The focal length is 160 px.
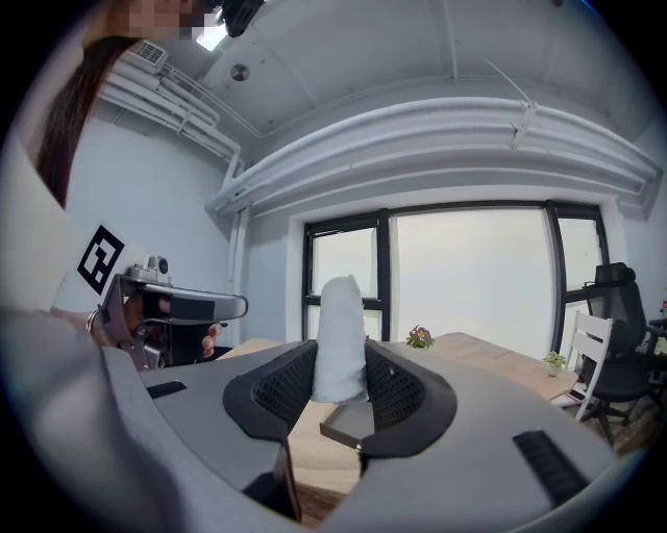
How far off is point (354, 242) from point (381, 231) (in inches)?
12.08

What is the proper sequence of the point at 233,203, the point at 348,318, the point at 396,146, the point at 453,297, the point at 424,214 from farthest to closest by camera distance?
the point at 233,203
the point at 424,214
the point at 453,297
the point at 396,146
the point at 348,318

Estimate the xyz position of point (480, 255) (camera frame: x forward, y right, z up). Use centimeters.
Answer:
(108.7, 123.3, 6.7)

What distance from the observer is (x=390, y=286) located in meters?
1.36

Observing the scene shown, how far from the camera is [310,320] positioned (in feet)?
5.74

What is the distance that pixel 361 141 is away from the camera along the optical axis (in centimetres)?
91.7

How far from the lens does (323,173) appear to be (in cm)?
120.4

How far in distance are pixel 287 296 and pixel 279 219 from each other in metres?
0.86

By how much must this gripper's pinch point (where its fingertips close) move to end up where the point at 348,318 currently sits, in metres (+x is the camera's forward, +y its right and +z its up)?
(0.002, 0.014, 0.014)

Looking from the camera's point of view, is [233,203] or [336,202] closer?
[336,202]

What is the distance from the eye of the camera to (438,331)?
1.20m

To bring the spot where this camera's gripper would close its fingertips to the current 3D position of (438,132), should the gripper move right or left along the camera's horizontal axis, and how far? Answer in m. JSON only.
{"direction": "right", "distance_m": 0.636}

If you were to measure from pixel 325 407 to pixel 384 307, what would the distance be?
1095mm

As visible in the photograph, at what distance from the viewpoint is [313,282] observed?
5.841 feet

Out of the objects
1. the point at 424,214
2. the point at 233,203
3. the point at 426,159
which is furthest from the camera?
the point at 233,203

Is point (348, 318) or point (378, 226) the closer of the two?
point (348, 318)

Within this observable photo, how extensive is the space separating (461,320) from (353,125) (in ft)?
5.49

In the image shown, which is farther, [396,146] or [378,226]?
[378,226]

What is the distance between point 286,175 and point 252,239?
1.04 m

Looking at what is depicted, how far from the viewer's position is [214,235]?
176.6 cm

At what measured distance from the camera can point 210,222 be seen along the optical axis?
1.71m

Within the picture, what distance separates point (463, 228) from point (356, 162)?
107.8 cm

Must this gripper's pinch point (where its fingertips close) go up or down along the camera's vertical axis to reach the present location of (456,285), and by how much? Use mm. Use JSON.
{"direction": "down", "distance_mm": 141}

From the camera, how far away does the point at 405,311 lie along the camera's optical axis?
1.34 m

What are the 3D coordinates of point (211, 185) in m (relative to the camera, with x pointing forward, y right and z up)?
(1.666, -1.735, 1.058)

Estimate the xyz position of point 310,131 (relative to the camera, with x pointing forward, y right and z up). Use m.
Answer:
(1.531, -0.338, 1.566)

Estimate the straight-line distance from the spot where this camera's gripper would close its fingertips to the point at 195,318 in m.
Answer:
0.13
